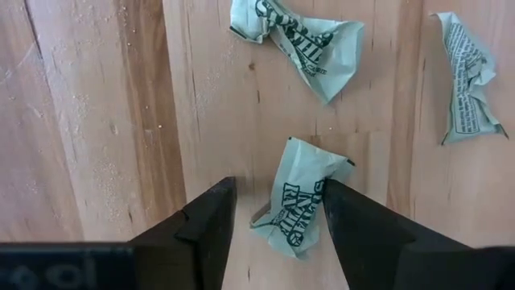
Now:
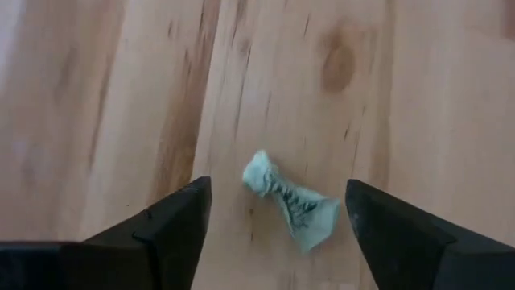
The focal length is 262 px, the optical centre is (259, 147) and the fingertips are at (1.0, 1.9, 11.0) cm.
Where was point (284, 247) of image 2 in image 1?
[299, 100]
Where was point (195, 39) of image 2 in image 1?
out of view
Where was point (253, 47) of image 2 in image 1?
out of view
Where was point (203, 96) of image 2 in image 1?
out of view
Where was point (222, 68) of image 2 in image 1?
out of view
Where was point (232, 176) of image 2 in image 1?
[218, 27]
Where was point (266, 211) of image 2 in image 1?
[269, 61]
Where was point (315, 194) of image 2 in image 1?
[330, 22]
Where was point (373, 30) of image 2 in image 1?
out of view
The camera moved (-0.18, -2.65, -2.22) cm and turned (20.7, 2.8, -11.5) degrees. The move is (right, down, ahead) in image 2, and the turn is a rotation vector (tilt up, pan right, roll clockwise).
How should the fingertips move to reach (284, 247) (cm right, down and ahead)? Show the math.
In image 1: (299, 100)
Lens distortion: small
Corrected for the turn = (299, 100) rotated by (-20.7, -2.8, 11.5) degrees = (285, 203)
Parallax in y = 203 - 247 = -44 px
Pixels from centre = 203 - 147 = 56 px
Depth = (focal length * move down - pixels from centre * move ahead) / parallax = (262 * (-2.65) - 56 * (-2.22)) / (-44) = (-694.3 - (-124.32)) / (-44) = -569.98 / (-44) = 13.0 cm
Right of the camera = (x - centre x) * depth / focal length = (284 - 259) * 13.0 / 262 = 1.2 cm
Down from the camera = (y - centre y) * depth / focal length = (247 - 147) * 13.0 / 262 = 5.0 cm
Offset = (right, down, depth) - fingertips = (1.2, 5.0, 13.0) - (1.0, 1.9, 11.0) = (0.2, 3.1, 2.0) cm
Would closing now pinch that exact spot? no
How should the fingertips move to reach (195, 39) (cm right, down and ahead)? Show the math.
In image 1: out of view, so can't triangulate
Depth: about 13.8 cm
Right of the camera = (x - centre x) * depth / focal length = (195 - 259) * 13.8 / 262 = -3.4 cm
Down from the camera = (y - centre y) * depth / focal length = (39 - 147) * 13.8 / 262 = -5.7 cm
Offset = (right, down, depth) - fingertips = (-3.4, -5.7, 13.8) - (1.0, 1.9, 11.0) = (-4.4, -7.6, 2.8) cm
Would closing now pinch that exact spot? no
